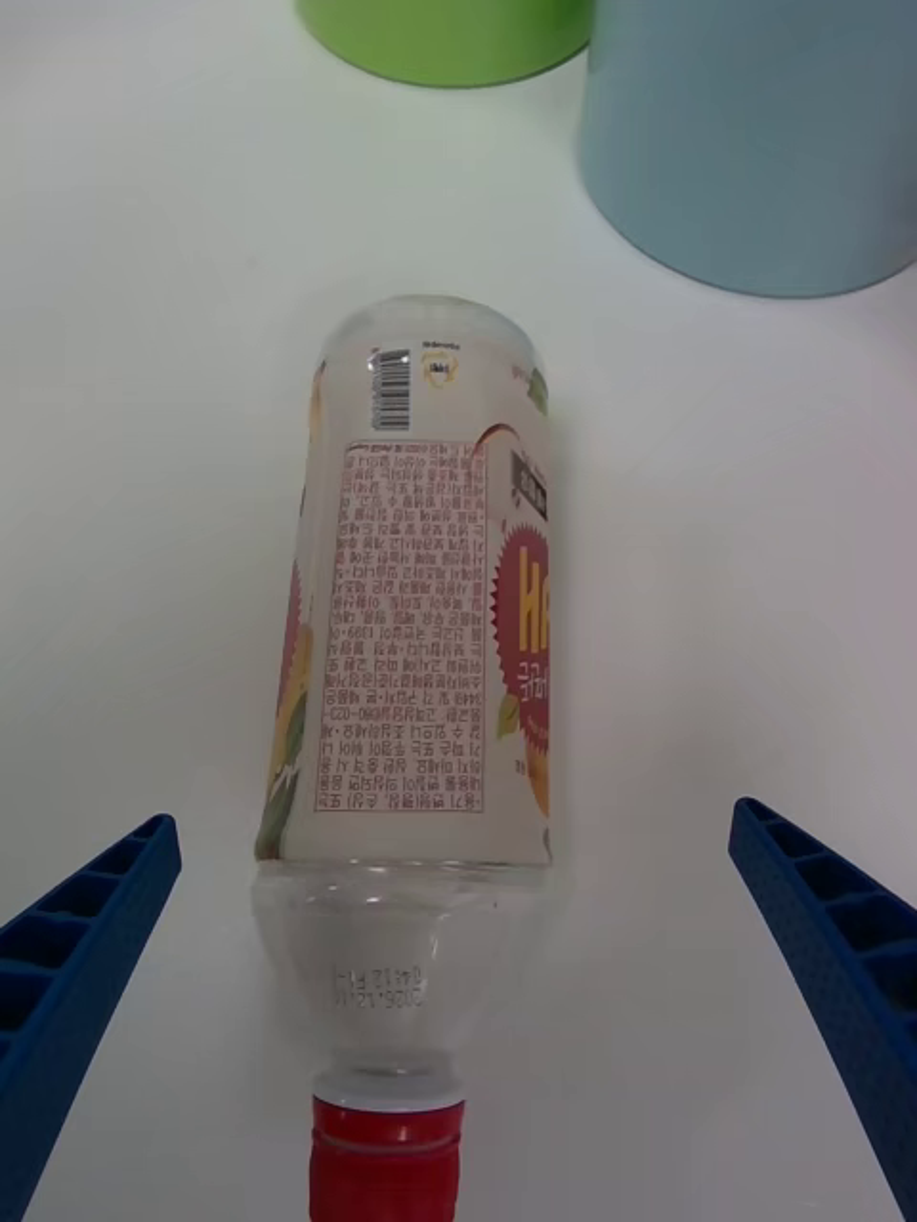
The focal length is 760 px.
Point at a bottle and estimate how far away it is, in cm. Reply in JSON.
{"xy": [402, 842], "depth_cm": 14.7}
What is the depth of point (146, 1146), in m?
0.186
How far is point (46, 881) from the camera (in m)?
0.208
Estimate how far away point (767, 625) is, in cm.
23.1
